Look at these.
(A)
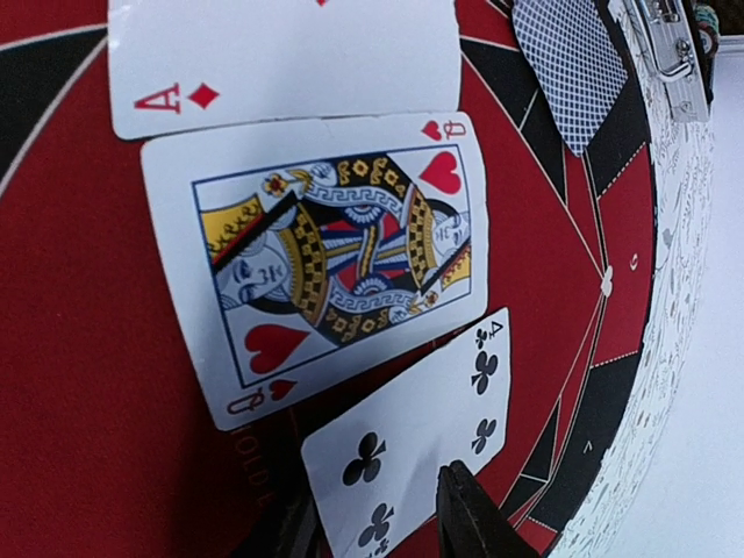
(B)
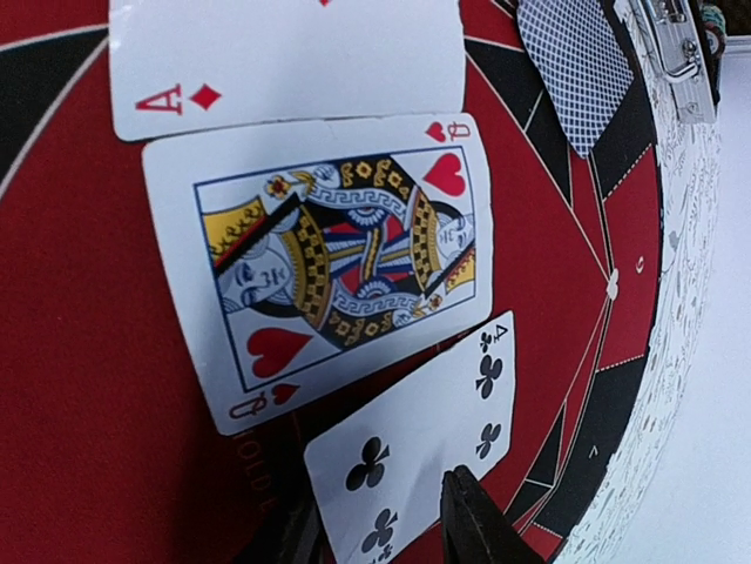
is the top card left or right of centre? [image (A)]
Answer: Left.
